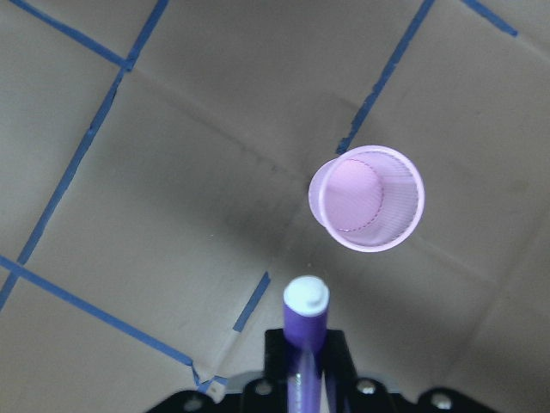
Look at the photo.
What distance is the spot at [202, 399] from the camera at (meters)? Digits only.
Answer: 0.106
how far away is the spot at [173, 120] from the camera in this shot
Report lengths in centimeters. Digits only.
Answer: 41.9
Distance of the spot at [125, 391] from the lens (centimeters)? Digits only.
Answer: 44.0
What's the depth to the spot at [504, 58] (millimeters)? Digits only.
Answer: 429
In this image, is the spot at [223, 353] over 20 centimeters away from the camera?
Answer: yes
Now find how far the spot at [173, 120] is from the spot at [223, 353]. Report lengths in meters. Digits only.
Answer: 0.259
